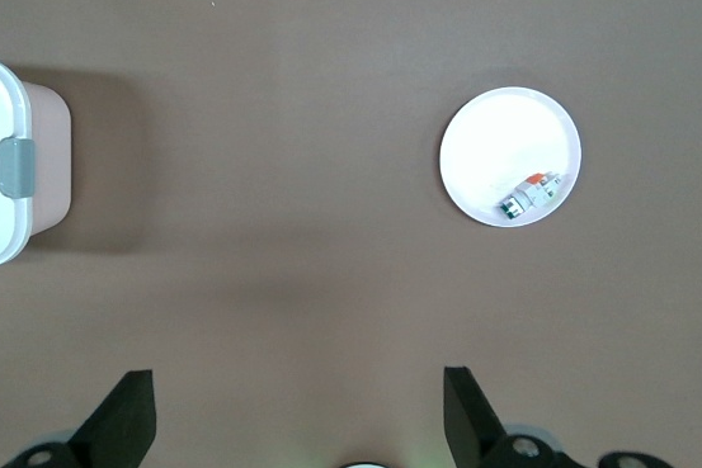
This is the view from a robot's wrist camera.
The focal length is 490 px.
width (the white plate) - 7.3in
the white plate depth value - 25.7in
